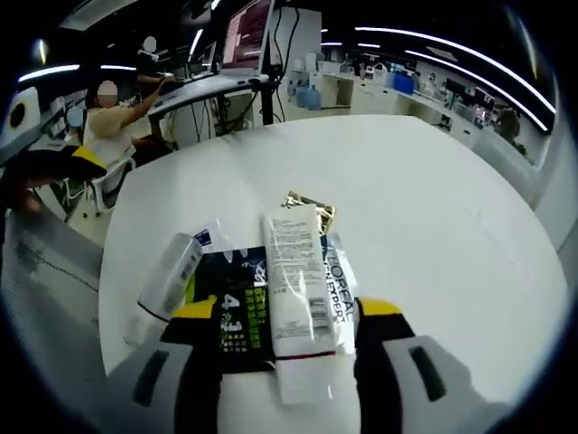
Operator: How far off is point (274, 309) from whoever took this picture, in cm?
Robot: Roughly 12.3 centimetres.
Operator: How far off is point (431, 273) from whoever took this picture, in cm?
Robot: Roughly 15.9 centimetres.
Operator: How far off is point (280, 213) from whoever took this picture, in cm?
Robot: Roughly 20.3 centimetres.
